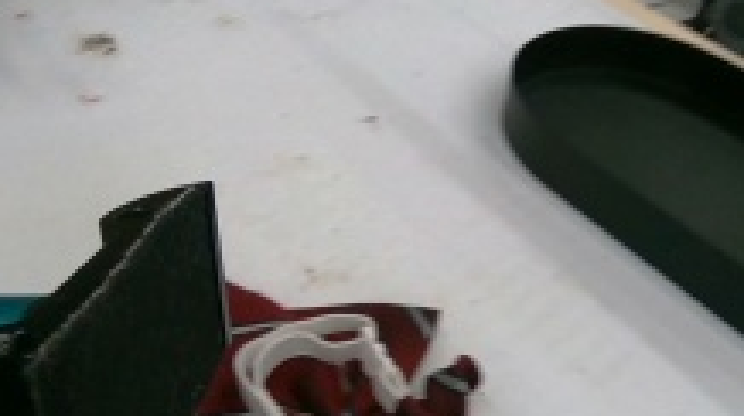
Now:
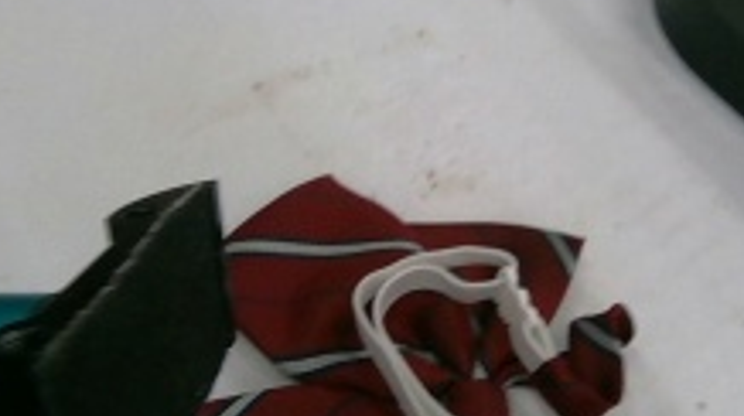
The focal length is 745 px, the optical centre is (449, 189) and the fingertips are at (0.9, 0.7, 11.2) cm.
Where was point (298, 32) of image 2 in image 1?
[193, 163]
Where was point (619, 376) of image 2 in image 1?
[464, 408]
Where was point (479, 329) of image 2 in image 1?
[348, 387]
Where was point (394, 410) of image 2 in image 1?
out of view
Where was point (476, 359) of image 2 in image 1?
[344, 409]
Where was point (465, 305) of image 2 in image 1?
[335, 366]
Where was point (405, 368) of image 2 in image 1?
[280, 415]
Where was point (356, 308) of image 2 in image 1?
[238, 372]
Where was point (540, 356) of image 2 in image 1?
[396, 395]
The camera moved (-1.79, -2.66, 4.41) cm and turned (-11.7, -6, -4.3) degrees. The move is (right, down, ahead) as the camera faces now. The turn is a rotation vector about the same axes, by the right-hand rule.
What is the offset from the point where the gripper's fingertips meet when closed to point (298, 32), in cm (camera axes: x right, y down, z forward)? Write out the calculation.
In image 1: (193, 163)
Lens distortion: small
Corrected for the turn = (193, 163) rotated by (11.7, 6, 4.3) degrees = (280, -6)
Disparity in y = -6 - 32 = -38 px
Pixels from centre = -6 - 189 = -195 px
Depth = (focal length * move down - pixels from centre * move ahead) / disparity = (745 * (-2.66) - (-195) * 4.41) / (-38) = (-1981.7 - (-859.95)) / (-38) = -1121.75 / (-38) = 29.5 cm
Right of the camera = (x - centre x) * depth / focal length = (298 - 449) * 29.5 / 745 = -6.0 cm
Down from the camera = (y - centre y) * depth / focal length = (32 - 189) * 29.5 / 745 = -6.2 cm
Offset = (right, down, depth) - fingertips = (-6.0, -6.2, 29.5) - (0.9, 0.7, 11.2) = (-6.9, -6.9, 18.3) cm
Is that point where the fingertips would close? no
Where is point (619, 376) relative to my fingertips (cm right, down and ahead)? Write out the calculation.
In image 1: (464, 408)
Lens distortion: small
Corrected for the turn = (464, 408) rotated by (11.7, 6, 4.3) degrees = (530, 254)
Disparity in y = 254 - 376 = -122 px
Pixels from centre = 254 - 189 = 65 px
Depth = (focal length * move down - pixels from centre * move ahead) / disparity = (745 * (-2.66) - 65 * 4.41) / (-122) = (-1981.7 - 286.65) / (-122) = -2268.35 / (-122) = 18.6 cm
Right of the camera = (x - centre x) * depth / focal length = (619 - 449) * 18.6 / 745 = 4.2 cm
Down from the camera = (y - centre y) * depth / focal length = (376 - 189) * 18.6 / 745 = 4.7 cm
Offset = (right, down, depth) - fingertips = (4.2, 4.7, 18.6) - (0.9, 0.7, 11.2) = (3.3, 4.0, 7.4) cm
Is that point where the fingertips would close? no
